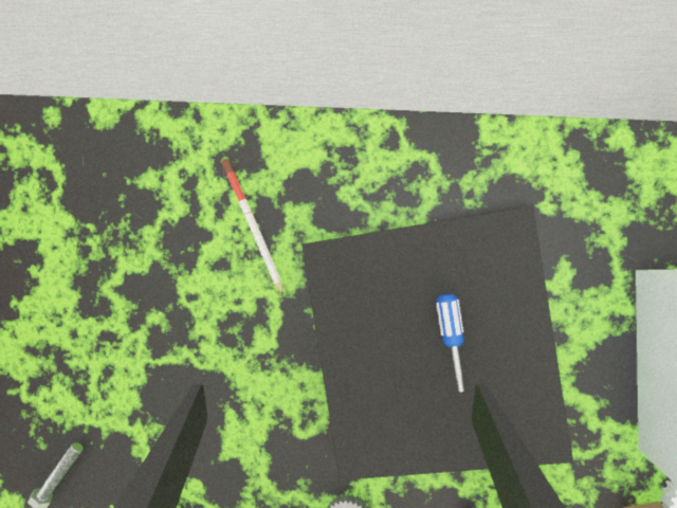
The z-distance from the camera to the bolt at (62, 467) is 47.5 cm.
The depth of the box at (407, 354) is 40.8 cm.
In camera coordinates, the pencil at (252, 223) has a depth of 44.3 cm.
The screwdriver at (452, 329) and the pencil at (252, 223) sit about 20.3 cm from each other.
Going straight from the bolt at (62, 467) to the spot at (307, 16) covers 105.1 cm.
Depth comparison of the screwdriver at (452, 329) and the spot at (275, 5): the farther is the spot at (275, 5).
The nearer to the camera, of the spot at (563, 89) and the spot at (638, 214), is the spot at (638, 214).
